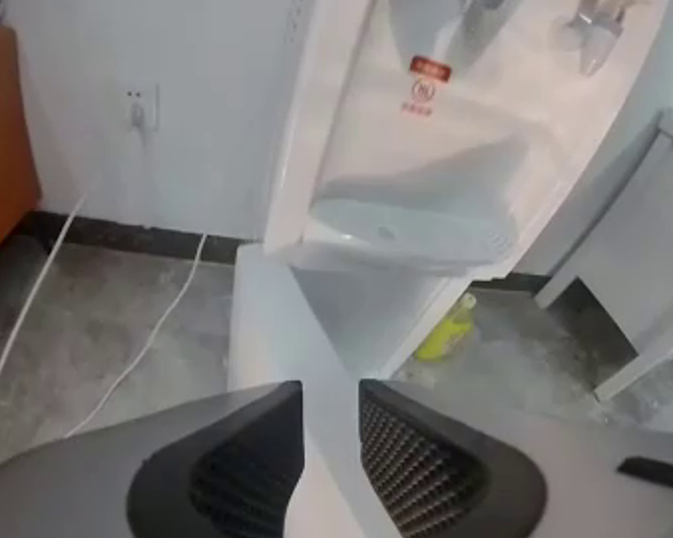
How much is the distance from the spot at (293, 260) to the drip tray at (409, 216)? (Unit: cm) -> Around 11.1 cm.
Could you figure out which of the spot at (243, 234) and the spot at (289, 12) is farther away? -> The spot at (243, 234).
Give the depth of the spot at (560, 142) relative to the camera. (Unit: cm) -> Around 24.0 cm.
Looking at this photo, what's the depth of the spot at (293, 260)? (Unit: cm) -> Around 25.8 cm.
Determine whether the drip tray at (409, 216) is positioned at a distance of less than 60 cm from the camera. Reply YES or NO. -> YES.
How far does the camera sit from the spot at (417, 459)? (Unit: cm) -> Around 8.2 cm.
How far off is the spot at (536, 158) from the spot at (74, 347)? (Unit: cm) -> Around 80.6 cm.
